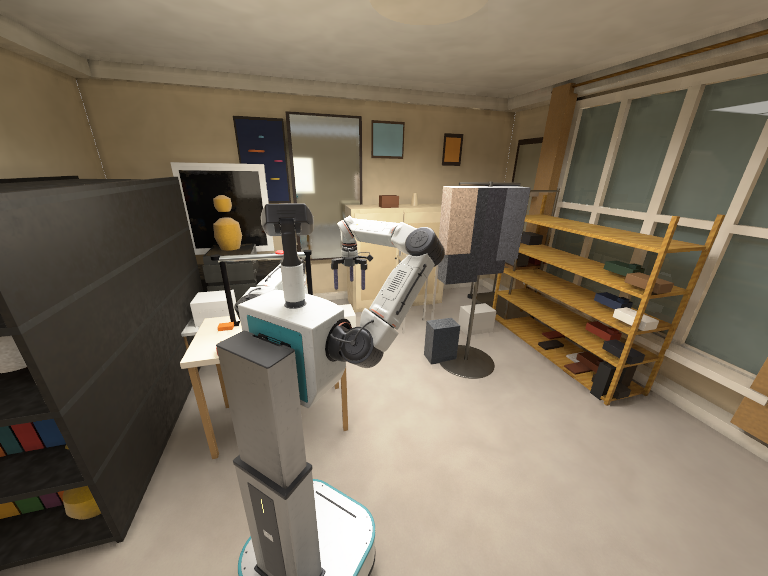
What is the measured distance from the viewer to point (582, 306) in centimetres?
269.0

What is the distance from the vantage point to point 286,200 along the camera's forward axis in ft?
12.318

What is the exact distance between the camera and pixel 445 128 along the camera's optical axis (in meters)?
4.026

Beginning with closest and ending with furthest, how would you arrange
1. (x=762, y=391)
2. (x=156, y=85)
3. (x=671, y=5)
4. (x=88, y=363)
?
(x=88, y=363)
(x=671, y=5)
(x=762, y=391)
(x=156, y=85)

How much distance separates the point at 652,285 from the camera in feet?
6.914

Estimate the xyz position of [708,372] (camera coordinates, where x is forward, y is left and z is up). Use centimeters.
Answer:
(220.4, -237.5, -61.9)

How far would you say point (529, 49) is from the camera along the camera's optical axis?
94.09 inches

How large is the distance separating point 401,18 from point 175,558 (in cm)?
319.6

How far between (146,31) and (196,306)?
2064 millimetres

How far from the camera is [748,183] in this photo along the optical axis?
6.664 ft

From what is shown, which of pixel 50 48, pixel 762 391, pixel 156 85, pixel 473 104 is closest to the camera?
pixel 762 391

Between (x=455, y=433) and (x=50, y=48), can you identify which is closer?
(x=455, y=433)

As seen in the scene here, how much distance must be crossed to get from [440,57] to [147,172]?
325.0cm

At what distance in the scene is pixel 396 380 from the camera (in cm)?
275.8

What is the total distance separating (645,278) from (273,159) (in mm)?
3780

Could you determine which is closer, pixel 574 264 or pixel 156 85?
pixel 574 264

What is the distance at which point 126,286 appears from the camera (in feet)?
5.829

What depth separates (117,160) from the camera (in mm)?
3203

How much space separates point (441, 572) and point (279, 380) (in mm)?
1408

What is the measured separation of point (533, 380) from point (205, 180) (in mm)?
3774

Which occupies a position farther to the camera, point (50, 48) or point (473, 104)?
point (473, 104)

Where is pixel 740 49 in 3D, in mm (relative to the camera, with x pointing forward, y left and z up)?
(1966, -2327, 1557)

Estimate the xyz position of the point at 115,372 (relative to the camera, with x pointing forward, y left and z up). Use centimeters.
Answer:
(160.4, 143.1, -45.0)
